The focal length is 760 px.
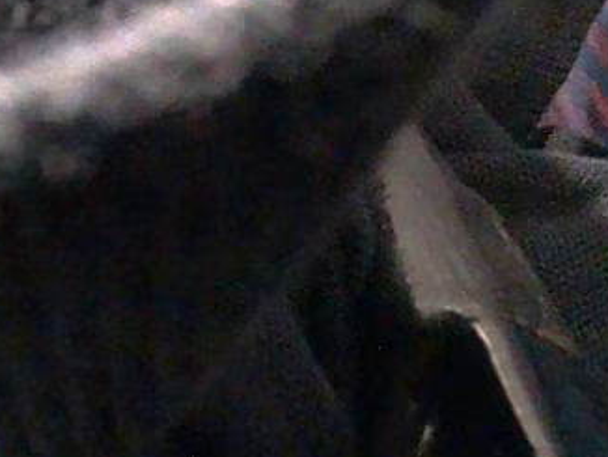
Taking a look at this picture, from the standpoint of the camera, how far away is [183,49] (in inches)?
2.51

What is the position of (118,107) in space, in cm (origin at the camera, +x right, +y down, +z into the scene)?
(-1.6, -1.0, 6.3)

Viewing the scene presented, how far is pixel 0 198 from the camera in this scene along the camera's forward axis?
6.3cm

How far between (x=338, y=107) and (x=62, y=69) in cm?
2.6

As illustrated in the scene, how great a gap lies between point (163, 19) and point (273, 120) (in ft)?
0.04

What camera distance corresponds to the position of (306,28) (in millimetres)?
66

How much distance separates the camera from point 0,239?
65 mm

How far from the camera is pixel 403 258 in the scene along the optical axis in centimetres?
6.6

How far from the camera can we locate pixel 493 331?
2.51 inches

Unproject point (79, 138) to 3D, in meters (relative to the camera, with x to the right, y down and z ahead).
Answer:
(-0.019, -0.008, 0.063)

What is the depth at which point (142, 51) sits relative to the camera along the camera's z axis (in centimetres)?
6.3

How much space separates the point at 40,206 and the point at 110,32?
1.7cm

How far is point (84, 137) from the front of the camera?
0.06 m

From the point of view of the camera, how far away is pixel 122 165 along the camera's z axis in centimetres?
6.6

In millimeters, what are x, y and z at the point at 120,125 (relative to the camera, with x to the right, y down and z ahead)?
(-16, -9, 64)
